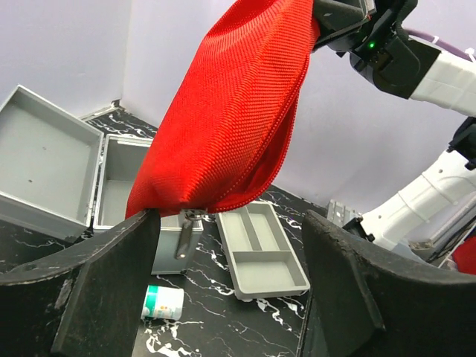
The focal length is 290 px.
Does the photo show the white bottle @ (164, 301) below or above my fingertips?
Below

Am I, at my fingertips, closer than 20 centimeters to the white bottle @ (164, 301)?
No

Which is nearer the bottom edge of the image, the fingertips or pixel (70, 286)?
Pixel (70, 286)

